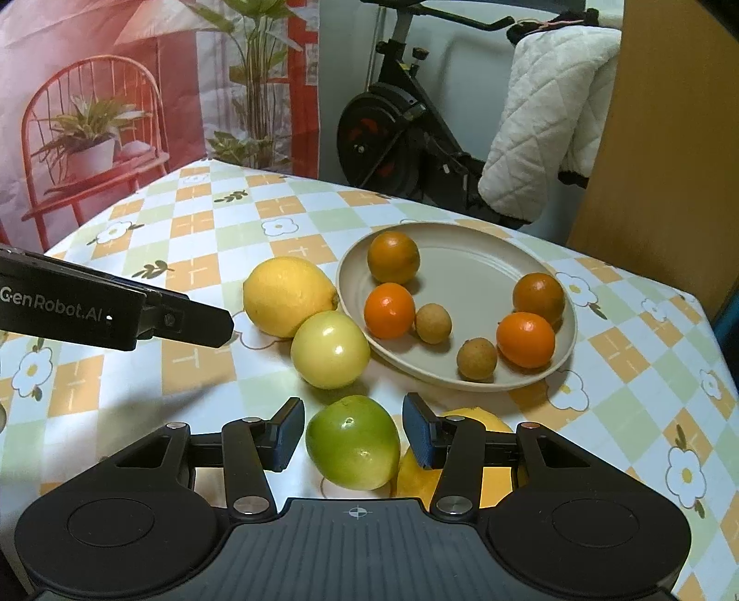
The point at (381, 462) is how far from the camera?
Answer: 134 millimeters
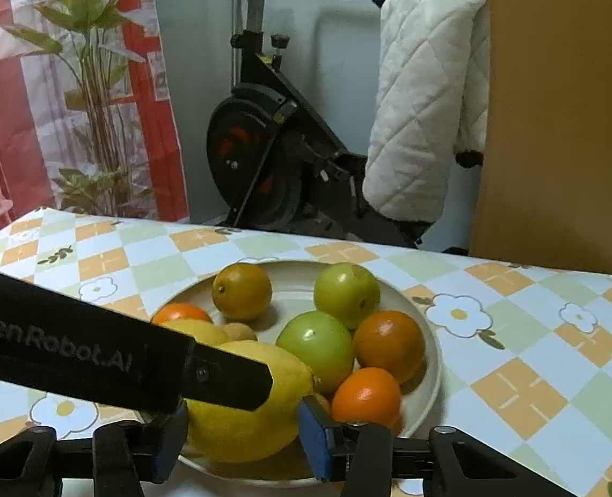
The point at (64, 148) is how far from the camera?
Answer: 859 millimeters
